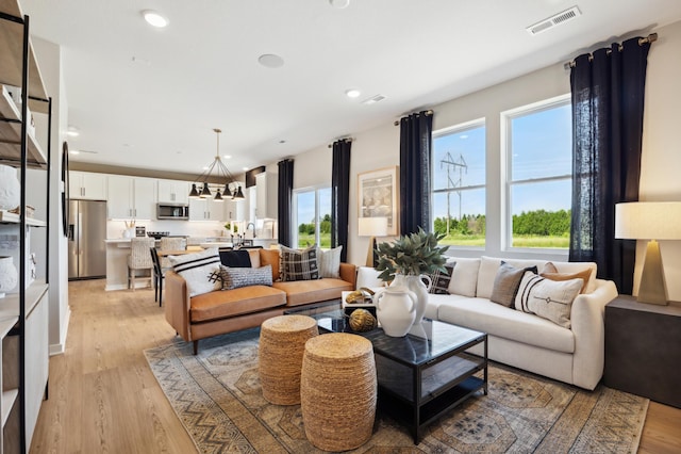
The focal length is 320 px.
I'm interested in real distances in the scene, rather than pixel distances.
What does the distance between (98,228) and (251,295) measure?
624 centimetres

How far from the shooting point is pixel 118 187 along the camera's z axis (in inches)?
302

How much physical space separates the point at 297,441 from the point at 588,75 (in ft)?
12.0

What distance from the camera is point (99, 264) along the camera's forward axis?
7.37 meters

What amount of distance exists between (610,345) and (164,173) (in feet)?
30.6

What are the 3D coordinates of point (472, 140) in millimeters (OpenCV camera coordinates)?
(1619, -1060, 3961)

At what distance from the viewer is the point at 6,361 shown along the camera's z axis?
1458 millimetres

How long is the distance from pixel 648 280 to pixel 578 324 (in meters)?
0.69

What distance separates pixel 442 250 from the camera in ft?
7.18

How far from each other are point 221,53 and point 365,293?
2470 millimetres

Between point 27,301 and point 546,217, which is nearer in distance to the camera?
point 27,301

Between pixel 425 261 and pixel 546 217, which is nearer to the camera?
pixel 425 261

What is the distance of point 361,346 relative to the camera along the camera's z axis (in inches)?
69.8

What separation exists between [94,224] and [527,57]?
8610 mm

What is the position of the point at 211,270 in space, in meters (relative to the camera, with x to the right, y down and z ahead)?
(-1.33, 0.44, 3.35)

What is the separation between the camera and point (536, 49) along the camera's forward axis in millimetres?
2855

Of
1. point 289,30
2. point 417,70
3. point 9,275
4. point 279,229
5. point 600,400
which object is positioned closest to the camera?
point 9,275

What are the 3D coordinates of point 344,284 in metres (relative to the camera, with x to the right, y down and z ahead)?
(0.05, 0.72, 4.08)

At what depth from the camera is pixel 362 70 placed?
325 centimetres

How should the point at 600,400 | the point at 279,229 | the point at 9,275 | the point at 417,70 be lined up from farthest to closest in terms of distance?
the point at 279,229 → the point at 417,70 → the point at 600,400 → the point at 9,275

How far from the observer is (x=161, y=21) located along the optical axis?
8.05ft

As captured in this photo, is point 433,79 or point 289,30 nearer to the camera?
point 289,30

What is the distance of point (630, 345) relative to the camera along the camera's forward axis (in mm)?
2240
